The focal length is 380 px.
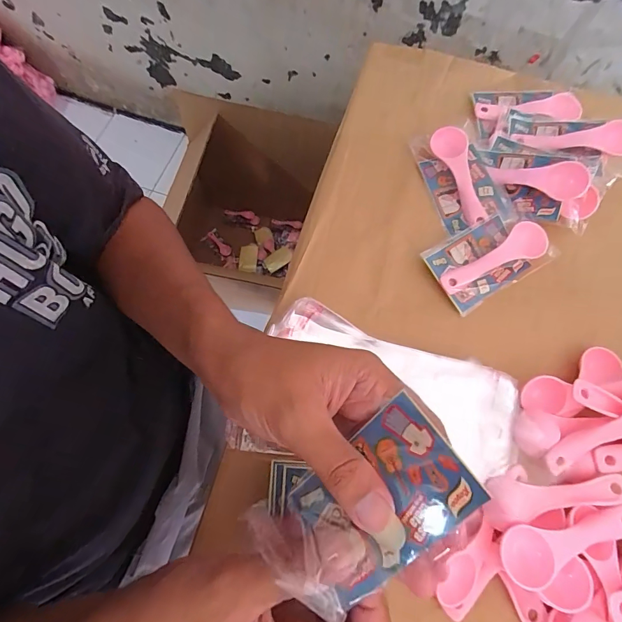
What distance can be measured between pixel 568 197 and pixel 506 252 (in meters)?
0.075

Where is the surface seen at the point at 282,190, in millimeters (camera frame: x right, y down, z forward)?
(-93, -388, 1218)

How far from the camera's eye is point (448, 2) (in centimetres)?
84.6

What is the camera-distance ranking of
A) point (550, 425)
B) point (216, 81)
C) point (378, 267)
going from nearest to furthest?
point (550, 425) < point (378, 267) < point (216, 81)

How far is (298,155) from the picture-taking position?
1.053m

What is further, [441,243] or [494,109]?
[494,109]

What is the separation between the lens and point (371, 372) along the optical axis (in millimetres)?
201

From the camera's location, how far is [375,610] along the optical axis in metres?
0.188

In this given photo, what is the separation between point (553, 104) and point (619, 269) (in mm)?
191

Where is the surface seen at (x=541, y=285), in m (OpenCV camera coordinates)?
(0.216, -0.024, 0.355)

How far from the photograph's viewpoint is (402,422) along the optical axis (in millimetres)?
189

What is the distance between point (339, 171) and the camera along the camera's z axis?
392mm

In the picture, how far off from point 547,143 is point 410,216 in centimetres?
16.2

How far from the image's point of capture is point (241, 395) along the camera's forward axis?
201 mm

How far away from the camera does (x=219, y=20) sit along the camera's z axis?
1.106 metres

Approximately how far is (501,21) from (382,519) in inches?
42.45

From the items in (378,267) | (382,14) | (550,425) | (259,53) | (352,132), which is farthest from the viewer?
(259,53)

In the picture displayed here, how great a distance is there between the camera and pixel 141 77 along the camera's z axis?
1.398 m

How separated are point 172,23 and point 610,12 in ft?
3.720

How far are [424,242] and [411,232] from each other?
16 mm

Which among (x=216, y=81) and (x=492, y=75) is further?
(x=216, y=81)

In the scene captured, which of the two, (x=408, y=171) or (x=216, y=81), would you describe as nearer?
(x=408, y=171)

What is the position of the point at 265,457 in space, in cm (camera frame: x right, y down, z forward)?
(-3.3, 10.8, 27.8)
